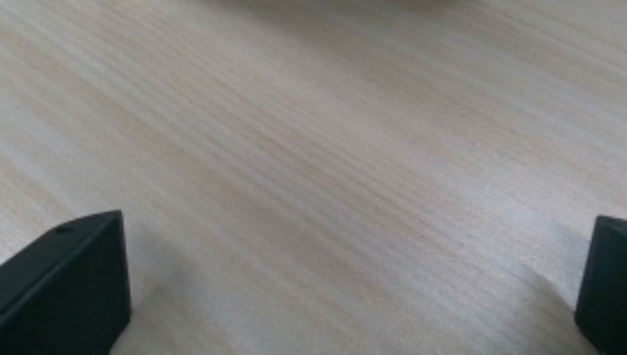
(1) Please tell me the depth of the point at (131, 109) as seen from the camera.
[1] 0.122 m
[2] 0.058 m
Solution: 1
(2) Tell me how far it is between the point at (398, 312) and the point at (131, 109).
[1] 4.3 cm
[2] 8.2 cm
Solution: 2
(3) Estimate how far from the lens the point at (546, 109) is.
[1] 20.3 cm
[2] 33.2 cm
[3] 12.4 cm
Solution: 3
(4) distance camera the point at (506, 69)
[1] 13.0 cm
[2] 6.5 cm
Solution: 1
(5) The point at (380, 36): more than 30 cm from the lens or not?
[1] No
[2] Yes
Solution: 1
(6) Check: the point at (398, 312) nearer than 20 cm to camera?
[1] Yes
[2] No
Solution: 1
